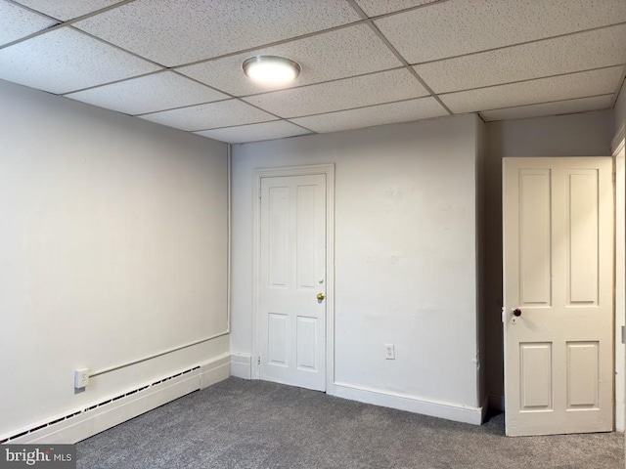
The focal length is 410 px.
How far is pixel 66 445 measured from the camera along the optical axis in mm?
2760

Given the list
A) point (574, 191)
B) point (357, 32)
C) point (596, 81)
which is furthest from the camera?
point (574, 191)

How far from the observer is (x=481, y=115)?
3283 millimetres

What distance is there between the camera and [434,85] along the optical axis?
2566mm

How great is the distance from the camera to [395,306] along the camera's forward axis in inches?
138

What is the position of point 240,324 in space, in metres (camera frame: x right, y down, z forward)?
(-0.76, 0.94, 4.29)

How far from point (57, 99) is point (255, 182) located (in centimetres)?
187

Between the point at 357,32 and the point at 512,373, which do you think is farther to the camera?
the point at 512,373

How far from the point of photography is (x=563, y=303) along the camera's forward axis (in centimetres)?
301

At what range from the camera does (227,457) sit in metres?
2.68

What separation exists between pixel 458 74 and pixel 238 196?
2.59 meters

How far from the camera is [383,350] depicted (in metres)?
3.55

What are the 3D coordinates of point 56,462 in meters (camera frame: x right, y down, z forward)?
(-1.61, 1.43, 2.58)

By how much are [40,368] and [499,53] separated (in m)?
3.32

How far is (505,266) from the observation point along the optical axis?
3.07 meters

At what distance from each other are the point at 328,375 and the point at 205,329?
1.27 m

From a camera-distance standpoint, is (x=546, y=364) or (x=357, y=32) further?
(x=546, y=364)

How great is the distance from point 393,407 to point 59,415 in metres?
2.50

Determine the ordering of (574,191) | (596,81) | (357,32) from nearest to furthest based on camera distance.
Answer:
(357,32)
(596,81)
(574,191)

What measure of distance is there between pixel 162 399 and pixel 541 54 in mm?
3656

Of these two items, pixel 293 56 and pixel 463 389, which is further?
pixel 463 389

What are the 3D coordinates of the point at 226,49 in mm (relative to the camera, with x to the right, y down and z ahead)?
(-429, -918, 2037)

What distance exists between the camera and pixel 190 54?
82.6 inches
